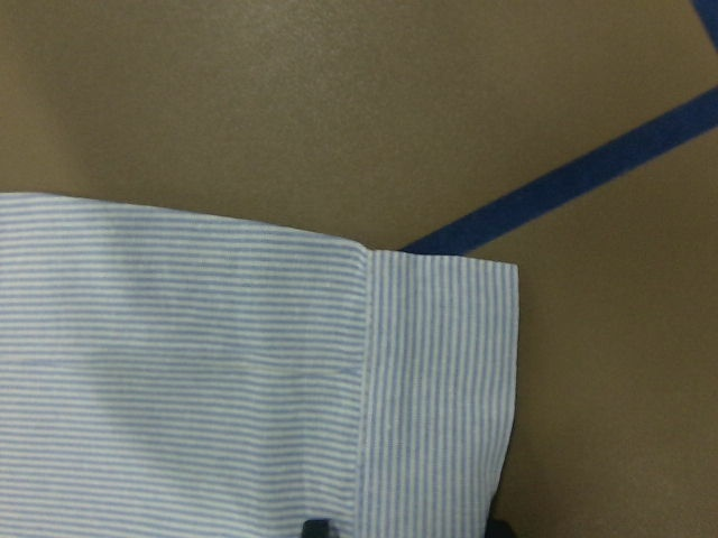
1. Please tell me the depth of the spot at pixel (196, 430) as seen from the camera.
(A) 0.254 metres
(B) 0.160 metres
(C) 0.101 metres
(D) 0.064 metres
B
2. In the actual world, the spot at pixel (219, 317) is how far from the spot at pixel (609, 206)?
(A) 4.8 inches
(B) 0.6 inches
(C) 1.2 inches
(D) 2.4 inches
A
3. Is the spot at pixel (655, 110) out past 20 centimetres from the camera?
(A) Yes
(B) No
B
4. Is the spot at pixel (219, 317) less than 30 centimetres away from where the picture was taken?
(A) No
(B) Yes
B
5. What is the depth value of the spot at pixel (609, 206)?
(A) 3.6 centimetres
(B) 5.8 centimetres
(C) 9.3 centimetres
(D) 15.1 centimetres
D
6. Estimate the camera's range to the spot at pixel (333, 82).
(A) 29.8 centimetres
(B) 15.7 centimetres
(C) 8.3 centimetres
B
